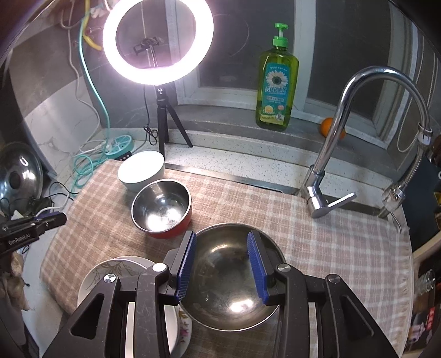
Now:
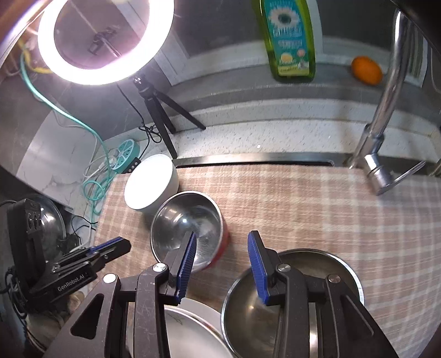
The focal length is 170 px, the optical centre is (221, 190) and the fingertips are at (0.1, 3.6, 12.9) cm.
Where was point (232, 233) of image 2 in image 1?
[193, 220]
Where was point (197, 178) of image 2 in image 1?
[177, 178]
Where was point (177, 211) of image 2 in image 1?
[158, 193]
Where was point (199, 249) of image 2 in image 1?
[166, 225]
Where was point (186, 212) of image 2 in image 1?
[165, 195]
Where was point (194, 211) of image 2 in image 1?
[170, 196]
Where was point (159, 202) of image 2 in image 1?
[147, 183]
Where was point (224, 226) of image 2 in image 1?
[189, 213]
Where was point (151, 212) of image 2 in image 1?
[137, 189]
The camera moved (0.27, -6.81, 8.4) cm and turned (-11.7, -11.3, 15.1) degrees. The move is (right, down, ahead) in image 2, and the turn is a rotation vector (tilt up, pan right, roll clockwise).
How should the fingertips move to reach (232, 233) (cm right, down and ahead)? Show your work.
Same point in image 1: (193, 220)
Lens distortion: small
Corrected for the turn = (193, 220) rotated by (11.7, 11.3, -15.1) degrees = (231, 187)
Disparity in y = 187 - 233 = -46 px
Pixels from centre = 187 - 190 = -3 px
Depth = (focal length * move down - pixels from centre * move ahead) / disparity = (170 * (-6.81) - (-3) * 8.4) / (-46) = (-1157.7 - (-25.2)) / (-46) = -1132.5 / (-46) = 24.6 cm
Right of the camera ≈ 1.6 cm
Down from the camera ≈ 6.4 cm
From the fingertips = (right, down, depth) - fingertips = (1.6, 6.4, 24.6) - (0.1, 3.6, 12.9) = (1.5, 2.8, 11.7) cm
Between the fingers? no
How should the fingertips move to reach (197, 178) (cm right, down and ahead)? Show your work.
Same point in image 1: (177, 178)
Lens distortion: small
Corrected for the turn = (177, 178) rotated by (11.7, 11.3, -15.1) degrees = (204, 151)
Disparity in y = 151 - 178 = -27 px
Pixels from centre = 151 - 190 = -39 px
Depth = (focal length * move down - pixels from centre * move ahead) / disparity = (170 * (-6.81) - (-39) * 8.4) / (-27) = (-1157.7 - (-327.6)) / (-27) = -830.1 / (-27) = 30.7 cm
Right of the camera = (x - centre x) * depth / focal length = (197 - 221) * 30.7 / 170 = -4.3 cm
Down from the camera = (y - centre y) * depth / focal length = (178 - 190) * 30.7 / 170 = -2.2 cm
From the fingertips = (right, down, depth) - fingertips = (-4.3, -2.2, 30.7) - (0.1, 3.6, 12.9) = (-4.4, -5.8, 17.8) cm
Between the fingers? no
